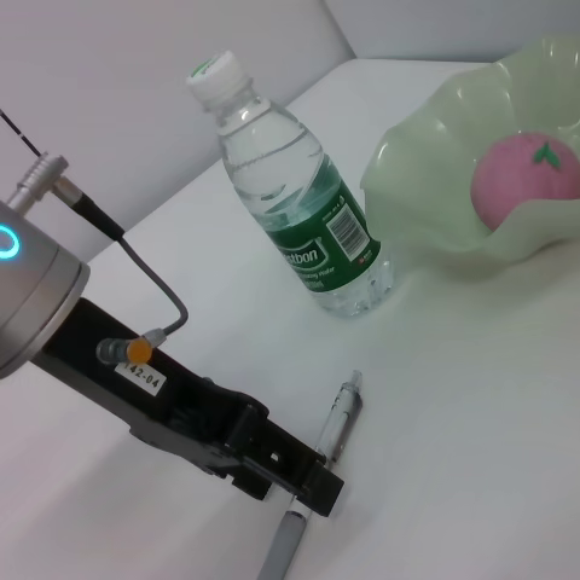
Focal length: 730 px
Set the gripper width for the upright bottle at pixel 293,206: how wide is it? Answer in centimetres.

5.8

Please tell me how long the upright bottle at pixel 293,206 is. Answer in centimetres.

18.0

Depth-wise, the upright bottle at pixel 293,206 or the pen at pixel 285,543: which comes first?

pen

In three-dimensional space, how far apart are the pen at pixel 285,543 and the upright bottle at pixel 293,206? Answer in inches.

7.4

